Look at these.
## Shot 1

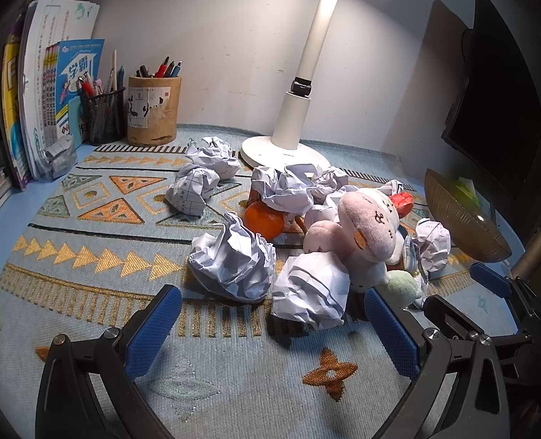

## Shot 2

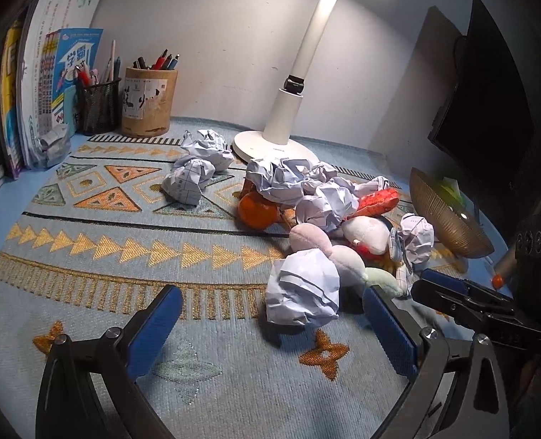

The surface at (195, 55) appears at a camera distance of 0.309 m.
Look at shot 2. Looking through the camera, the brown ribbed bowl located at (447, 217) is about 0.281 m away.
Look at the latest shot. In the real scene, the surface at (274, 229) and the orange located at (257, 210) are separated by 0.036 m, point to point.
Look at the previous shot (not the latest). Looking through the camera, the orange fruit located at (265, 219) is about 0.199 m away.
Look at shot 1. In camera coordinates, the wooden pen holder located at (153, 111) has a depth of 0.284 m.
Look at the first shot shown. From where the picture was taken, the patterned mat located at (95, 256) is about 0.147 m away.
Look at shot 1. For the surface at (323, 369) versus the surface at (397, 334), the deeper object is the surface at (323, 369).
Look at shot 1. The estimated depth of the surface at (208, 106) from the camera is 0.379 m.
